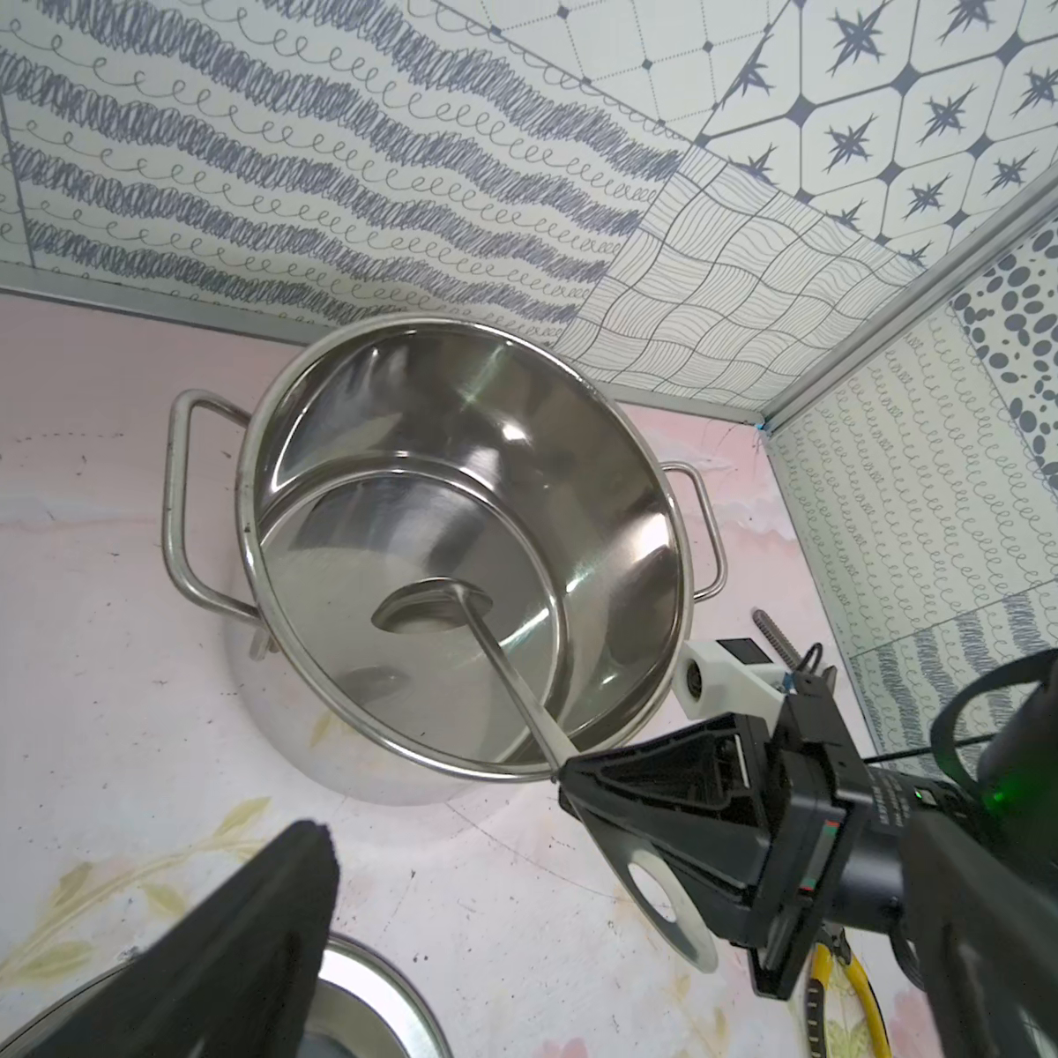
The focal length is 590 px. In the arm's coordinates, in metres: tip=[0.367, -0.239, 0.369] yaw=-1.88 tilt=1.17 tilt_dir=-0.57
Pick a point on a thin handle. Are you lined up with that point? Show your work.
Thin handle: at (196, 398)
Going straight down, the gripper lands at: (295, 941)
Gap right in the image: about -0.120 m
Gap up in the image: about 0.181 m
Image right, in the arm's axes = (cos(yaw), sin(yaw)) = (cos(-1.88), sin(-1.88)) = (-0.304, -0.953)
Image up, in the arm's axes = (-sin(yaw), cos(yaw)) = (0.953, -0.304)
Move = gap right * image right + gap up * image up = -0.120 * (-0.304, -0.953) + 0.181 * (0.953, -0.304) = (0.209, 0.059) m
New position = tip + move = (0.367, -0.239) + (0.209, 0.059) = (0.576, -0.180) m
Length of the move = sqrt(0.209^2 + 0.059^2) = 0.217 m
Lined up (within 0.02 m)? 0.217 >= 0.02, so no
